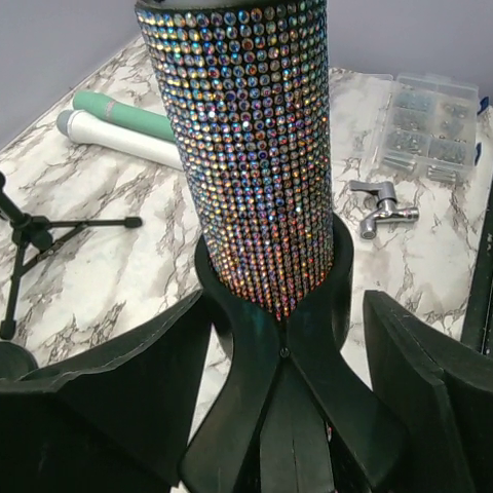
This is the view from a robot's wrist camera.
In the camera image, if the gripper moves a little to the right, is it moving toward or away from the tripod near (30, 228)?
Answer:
Away from.
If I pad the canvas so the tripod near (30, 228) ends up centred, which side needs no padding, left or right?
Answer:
Right.
